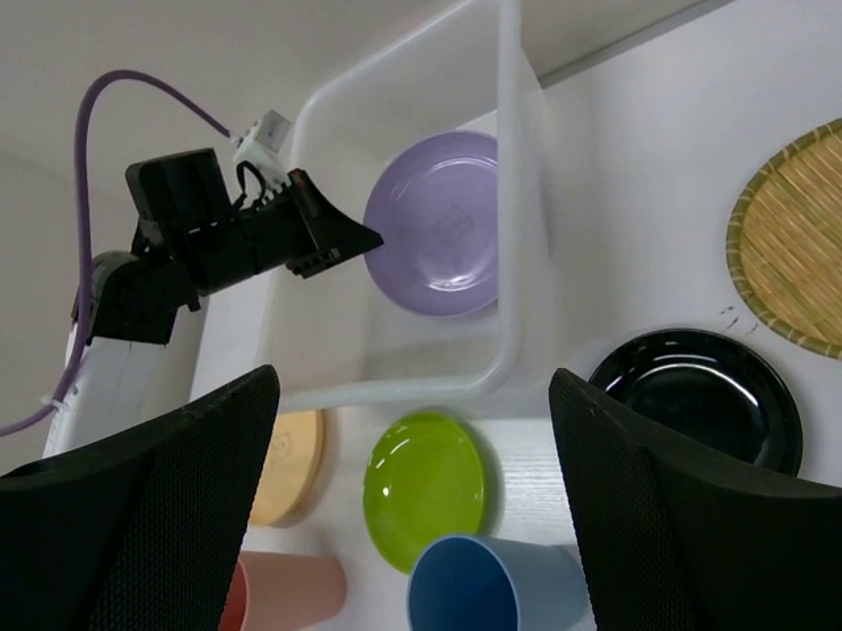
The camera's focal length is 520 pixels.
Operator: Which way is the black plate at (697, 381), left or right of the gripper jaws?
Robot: Right.
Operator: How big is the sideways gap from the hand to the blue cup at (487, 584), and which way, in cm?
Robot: 4.7 cm right.
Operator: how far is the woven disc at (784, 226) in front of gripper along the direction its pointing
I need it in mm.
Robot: ~204 mm.
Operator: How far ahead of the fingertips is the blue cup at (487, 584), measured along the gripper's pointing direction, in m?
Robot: ~0.010 m.
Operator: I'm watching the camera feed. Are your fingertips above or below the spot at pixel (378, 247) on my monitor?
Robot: Below.
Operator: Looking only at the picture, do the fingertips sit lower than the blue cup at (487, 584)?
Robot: No.
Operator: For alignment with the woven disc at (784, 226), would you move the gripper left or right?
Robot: Right.
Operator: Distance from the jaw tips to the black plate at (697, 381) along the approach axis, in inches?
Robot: ~4.8 in.
